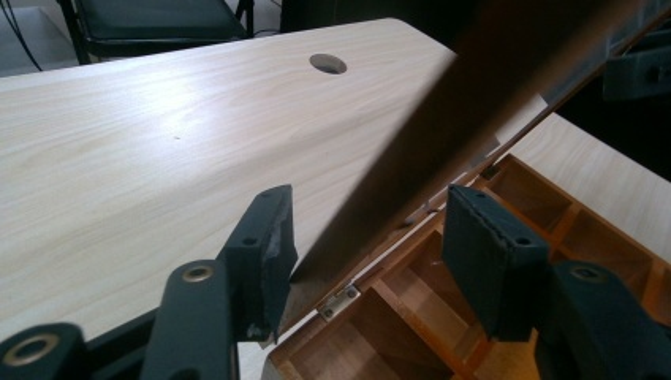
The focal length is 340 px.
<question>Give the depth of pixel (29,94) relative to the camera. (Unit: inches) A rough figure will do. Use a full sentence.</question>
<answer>Seen from the camera, pixel (29,94) lies at a depth of 11 in.</answer>
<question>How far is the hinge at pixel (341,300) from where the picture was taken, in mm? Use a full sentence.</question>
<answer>Looking through the camera, the hinge at pixel (341,300) is about 171 mm away.</answer>
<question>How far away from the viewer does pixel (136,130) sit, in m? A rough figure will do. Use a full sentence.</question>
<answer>Looking through the camera, pixel (136,130) is about 0.29 m away.</answer>
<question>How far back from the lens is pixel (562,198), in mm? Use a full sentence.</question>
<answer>The depth of pixel (562,198) is 274 mm.</answer>
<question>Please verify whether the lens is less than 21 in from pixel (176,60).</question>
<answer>Yes</answer>
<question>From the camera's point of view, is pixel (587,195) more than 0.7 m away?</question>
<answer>No</answer>
